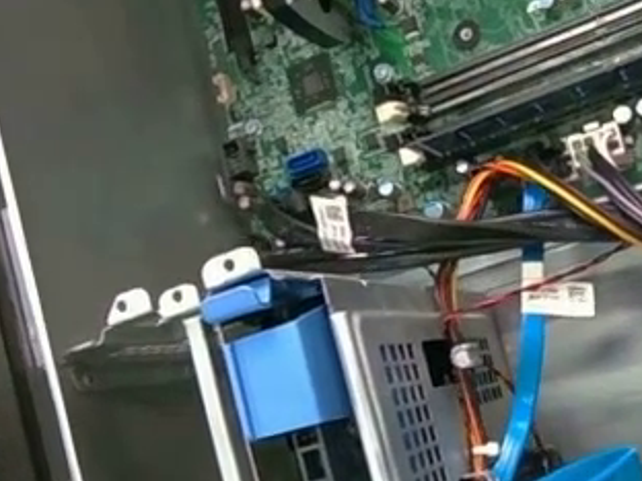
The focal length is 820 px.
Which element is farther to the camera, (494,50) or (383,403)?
(494,50)

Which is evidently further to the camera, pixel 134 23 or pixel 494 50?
pixel 134 23

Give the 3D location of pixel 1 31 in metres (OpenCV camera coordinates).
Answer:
(-0.093, -0.060, 0.266)

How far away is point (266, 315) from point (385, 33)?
18.3 centimetres

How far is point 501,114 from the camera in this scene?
11.78 inches

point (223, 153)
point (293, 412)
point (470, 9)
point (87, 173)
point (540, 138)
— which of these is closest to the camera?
point (293, 412)

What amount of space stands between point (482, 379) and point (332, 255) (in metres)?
0.069

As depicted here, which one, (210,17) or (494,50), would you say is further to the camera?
(210,17)

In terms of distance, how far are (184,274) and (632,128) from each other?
17.9 centimetres

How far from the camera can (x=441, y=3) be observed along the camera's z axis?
1.143 ft

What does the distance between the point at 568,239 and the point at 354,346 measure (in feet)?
0.318

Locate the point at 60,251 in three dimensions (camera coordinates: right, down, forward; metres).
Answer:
(-0.076, 0.004, 0.259)

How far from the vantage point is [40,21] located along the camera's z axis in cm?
29.2

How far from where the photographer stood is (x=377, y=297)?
0.793 feet

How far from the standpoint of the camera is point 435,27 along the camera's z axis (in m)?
0.349

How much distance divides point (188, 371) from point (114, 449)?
0.054 m

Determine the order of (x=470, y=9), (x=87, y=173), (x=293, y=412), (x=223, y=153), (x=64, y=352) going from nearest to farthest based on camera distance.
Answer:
(x=293, y=412) < (x=64, y=352) < (x=87, y=173) < (x=470, y=9) < (x=223, y=153)

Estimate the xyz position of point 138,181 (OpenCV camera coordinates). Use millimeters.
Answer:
(-65, -20, 318)

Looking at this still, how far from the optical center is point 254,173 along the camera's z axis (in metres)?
0.381

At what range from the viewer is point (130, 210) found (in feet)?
1.007

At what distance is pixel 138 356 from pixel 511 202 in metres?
0.146

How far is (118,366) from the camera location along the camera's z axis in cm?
27.4

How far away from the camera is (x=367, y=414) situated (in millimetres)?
206
